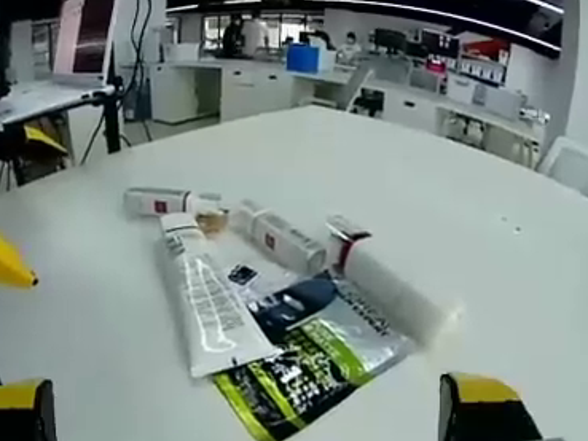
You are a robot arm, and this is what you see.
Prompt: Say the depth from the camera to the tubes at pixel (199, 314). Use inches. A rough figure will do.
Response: About 9 inches

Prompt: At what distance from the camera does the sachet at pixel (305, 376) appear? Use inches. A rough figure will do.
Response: About 8 inches

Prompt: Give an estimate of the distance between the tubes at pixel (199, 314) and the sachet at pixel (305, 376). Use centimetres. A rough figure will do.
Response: About 9 centimetres

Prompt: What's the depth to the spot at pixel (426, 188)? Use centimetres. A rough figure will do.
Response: About 56 centimetres

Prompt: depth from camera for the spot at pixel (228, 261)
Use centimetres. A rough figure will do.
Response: About 32 centimetres

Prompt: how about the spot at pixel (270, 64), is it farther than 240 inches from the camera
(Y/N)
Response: N

